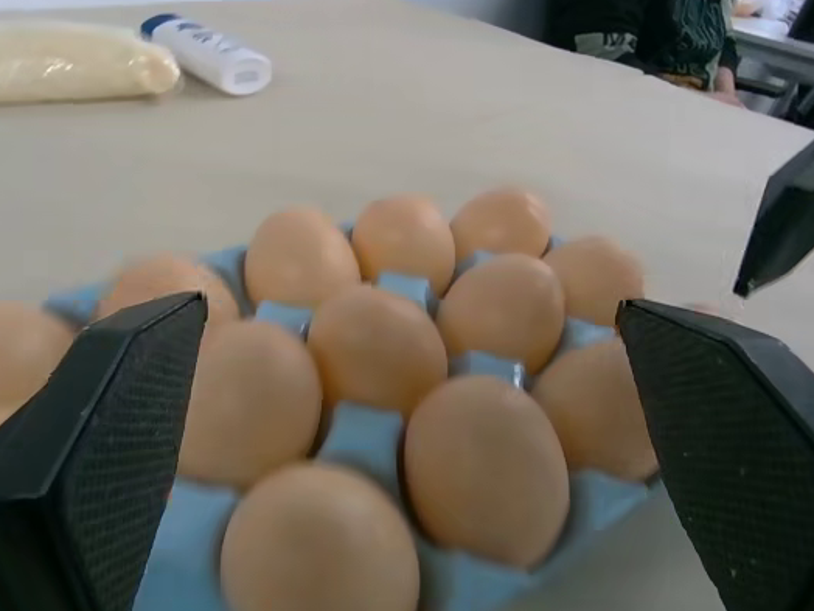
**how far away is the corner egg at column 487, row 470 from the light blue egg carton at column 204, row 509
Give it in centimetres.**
6.4 centimetres

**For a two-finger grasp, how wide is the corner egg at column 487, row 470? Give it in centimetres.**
4.1 centimetres

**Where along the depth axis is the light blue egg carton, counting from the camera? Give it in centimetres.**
13.3 centimetres

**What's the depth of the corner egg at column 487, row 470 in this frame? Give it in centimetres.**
14.0 centimetres

